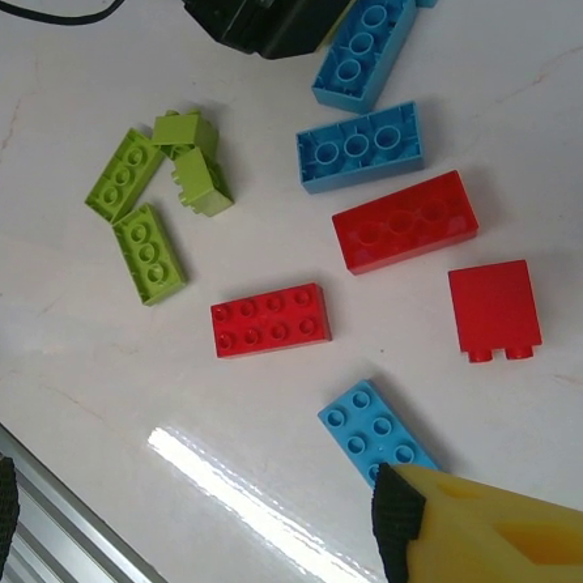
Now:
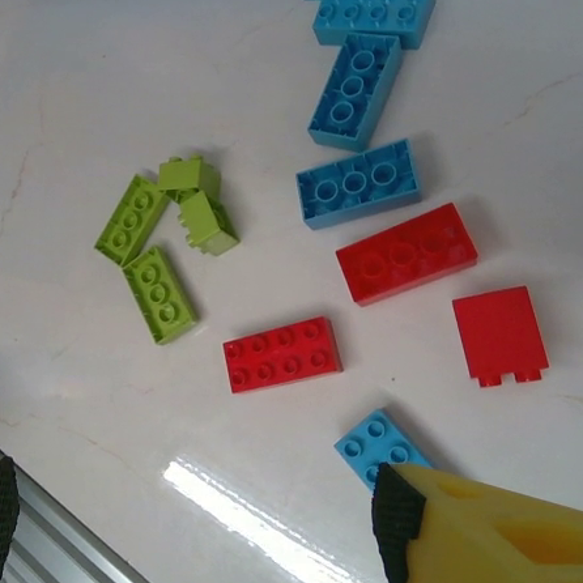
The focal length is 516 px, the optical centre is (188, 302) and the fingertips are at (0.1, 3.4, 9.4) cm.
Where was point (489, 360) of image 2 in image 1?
[481, 335]
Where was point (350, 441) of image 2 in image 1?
[334, 410]
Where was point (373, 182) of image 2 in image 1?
[375, 146]
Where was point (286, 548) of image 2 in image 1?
[263, 514]
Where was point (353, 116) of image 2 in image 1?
[360, 76]
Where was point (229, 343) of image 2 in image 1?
[217, 306]
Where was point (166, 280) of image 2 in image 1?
[157, 239]
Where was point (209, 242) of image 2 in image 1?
[203, 201]
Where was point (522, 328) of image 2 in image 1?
[517, 304]
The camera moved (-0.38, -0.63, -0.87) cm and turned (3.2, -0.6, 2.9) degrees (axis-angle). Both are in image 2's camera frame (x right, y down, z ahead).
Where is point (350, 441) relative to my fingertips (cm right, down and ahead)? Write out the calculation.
Match in image 1: (334, 410)
Lens distortion: small
Corrected for the turn = (334, 410) rotated by (-3.2, 0.6, -2.9) degrees = (348, 433)
Disparity in y = 433 - 441 = -8 px, too small to triangulate
Estimated depth ~ 26.7 cm
Right of the camera ~ 8.5 cm
Down from the camera ~ 7.3 cm
Offset = (right, down, depth) - fingertips = (8.5, 7.3, 26.7) - (0.1, 3.4, 9.4) = (8.4, 3.9, 17.3) cm
If I closed now, would that point be between the fingertips? no
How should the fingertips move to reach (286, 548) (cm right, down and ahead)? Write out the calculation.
Match in image 1: (263, 514)
Lens distortion: small
Corrected for the turn = (263, 514) rotated by (-3.2, 0.6, -2.9) degrees = (282, 545)
Disparity in x = 282 - 286 = -4 px, too small to triangulate
Estimated depth ~ 29.6 cm
Right of the camera ~ 5.7 cm
Down from the camera ~ 14.3 cm
Offset = (right, down, depth) - fingertips = (5.7, 14.3, 29.6) - (0.1, 3.4, 9.4) = (5.6, 10.9, 20.2) cm
If I closed now, would that point be between the fingertips? no
